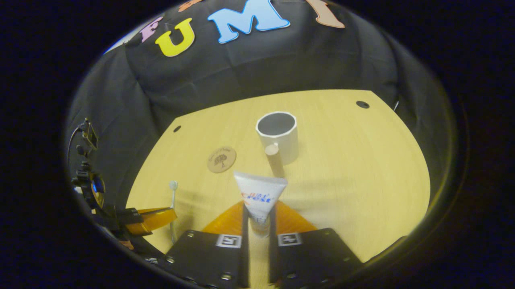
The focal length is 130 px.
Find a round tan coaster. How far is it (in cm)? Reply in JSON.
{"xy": [222, 157], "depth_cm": 34.3}
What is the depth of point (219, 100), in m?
0.675
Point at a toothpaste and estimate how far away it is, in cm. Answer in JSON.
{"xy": [262, 189], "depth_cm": 10.2}
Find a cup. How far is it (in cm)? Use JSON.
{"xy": [276, 125], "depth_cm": 28.2}
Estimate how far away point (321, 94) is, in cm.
44.3
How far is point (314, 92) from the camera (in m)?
0.473
